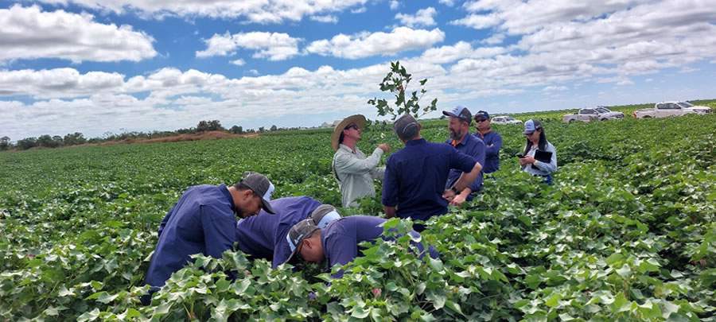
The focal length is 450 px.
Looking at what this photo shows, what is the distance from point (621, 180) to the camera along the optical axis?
7.99 metres

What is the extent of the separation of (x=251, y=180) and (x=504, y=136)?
19.9 metres

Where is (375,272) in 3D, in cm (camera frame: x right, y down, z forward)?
(9, 58, 239)

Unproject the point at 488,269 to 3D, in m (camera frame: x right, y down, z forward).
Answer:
(0.73, 0.61, 2.55)

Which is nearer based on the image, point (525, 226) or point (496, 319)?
point (496, 319)

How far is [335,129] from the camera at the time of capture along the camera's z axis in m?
5.25

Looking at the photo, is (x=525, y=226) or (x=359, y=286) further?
(x=525, y=226)

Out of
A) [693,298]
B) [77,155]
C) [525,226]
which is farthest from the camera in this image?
[77,155]

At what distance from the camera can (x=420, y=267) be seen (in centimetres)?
252

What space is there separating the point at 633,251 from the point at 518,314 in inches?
47.9

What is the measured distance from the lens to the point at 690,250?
3.53 metres

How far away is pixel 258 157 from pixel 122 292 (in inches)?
738

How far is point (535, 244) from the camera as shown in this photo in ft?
13.0

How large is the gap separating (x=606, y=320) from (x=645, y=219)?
3349 mm

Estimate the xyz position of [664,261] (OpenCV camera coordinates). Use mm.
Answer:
(2241, 732, 3324)

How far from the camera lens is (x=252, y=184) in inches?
131

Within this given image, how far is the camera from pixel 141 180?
12789 mm

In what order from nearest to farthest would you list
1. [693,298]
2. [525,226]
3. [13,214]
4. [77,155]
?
[693,298] → [525,226] → [13,214] → [77,155]

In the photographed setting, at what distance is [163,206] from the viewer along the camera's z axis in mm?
6340

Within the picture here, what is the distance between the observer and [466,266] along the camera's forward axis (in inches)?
105

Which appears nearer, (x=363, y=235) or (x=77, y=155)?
(x=363, y=235)

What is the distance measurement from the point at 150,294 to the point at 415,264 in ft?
5.77

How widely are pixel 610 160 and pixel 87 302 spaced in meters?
13.0
